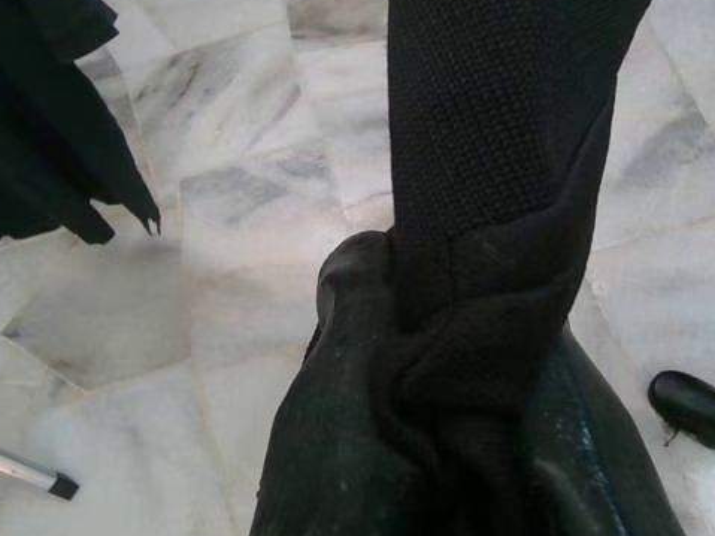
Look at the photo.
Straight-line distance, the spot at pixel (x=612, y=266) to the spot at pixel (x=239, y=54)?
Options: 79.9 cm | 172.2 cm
79.9 cm
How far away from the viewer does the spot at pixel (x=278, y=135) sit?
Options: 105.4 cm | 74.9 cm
105.4 cm
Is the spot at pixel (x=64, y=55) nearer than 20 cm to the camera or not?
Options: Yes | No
No
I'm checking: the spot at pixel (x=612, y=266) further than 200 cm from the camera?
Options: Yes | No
No
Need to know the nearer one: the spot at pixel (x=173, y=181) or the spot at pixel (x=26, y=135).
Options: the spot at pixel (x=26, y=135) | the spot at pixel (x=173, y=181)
the spot at pixel (x=26, y=135)
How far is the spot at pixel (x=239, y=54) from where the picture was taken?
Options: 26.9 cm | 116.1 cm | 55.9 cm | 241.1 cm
116.1 cm
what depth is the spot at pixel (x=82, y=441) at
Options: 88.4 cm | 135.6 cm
88.4 cm
